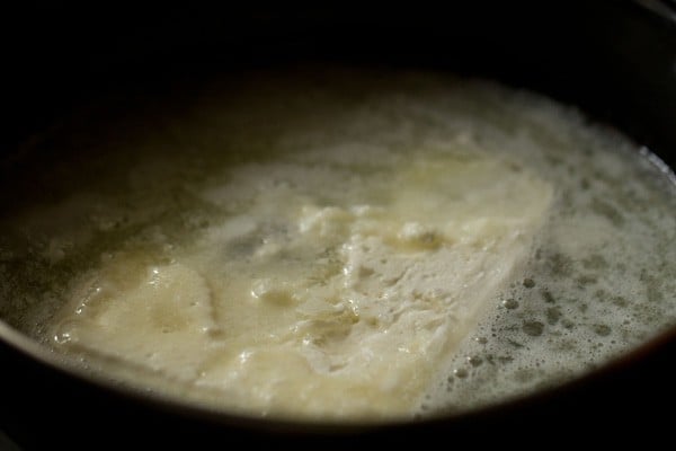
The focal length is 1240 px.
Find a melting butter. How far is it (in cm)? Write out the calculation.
Pixel: (321, 284)
Edge pixels: (61, 345), (544, 217)
Size in pixels = √((544 − 61)² + (345 − 217)²) = 500 px
Actual size ≈ 10.5 cm
Distance from the camera = focal length × actual size / size in pixels = 1240 × 10.5 / 500 = 26.0 cm
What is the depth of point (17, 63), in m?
0.308
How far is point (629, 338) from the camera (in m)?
0.254
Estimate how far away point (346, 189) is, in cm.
29.1
